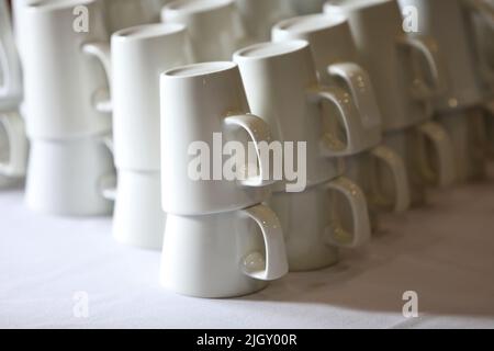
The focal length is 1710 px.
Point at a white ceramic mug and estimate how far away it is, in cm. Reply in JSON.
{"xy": [198, 129], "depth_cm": 118.8}
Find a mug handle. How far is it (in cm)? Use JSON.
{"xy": [270, 244], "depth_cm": 119.0}
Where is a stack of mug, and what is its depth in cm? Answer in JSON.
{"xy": [208, 193], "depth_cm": 119.3}
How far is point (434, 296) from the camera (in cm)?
121.3
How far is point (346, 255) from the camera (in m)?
1.303
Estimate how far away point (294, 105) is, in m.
1.228
